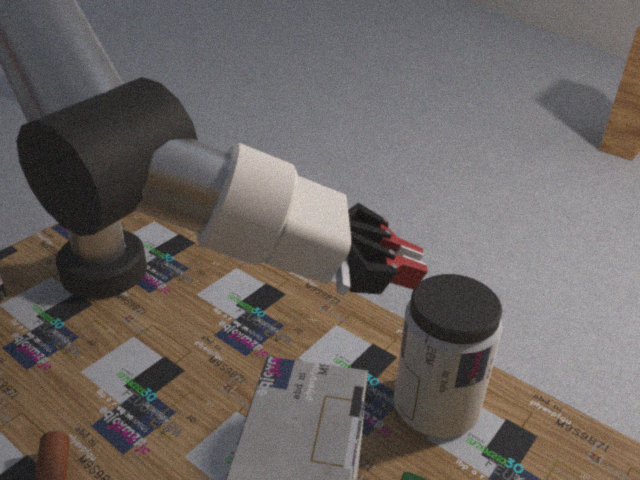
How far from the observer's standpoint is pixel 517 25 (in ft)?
12.488

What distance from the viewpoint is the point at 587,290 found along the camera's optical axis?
1.841 meters

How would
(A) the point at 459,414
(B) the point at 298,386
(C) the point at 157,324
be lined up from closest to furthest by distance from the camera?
1. (B) the point at 298,386
2. (A) the point at 459,414
3. (C) the point at 157,324

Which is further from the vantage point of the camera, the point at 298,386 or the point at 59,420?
the point at 59,420

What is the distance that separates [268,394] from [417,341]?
0.627ft

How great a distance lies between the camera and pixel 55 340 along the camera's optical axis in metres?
0.681

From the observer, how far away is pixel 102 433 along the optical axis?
0.587 meters

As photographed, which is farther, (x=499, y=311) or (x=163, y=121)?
(x=499, y=311)

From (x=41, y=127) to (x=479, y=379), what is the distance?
39.2 cm

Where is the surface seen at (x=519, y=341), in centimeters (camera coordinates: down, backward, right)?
(26.4, -166.8, 51.9)

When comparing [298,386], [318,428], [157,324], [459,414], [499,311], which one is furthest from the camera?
[157,324]

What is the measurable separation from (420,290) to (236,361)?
0.221 m

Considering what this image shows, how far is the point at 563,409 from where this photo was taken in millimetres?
621

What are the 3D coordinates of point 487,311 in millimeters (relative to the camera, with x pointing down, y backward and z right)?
(59, -532, 139)

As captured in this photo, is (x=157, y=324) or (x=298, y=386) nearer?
(x=298, y=386)

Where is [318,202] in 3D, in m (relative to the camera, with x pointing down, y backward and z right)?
(-0.026, -0.446, -0.001)

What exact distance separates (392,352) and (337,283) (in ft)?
0.901

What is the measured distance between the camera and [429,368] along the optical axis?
54.0 cm

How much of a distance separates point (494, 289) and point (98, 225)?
159.1cm

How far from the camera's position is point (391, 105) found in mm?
2844

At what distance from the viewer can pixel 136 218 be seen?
2.849ft

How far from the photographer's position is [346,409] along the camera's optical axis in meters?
0.374

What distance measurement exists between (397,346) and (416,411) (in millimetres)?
115
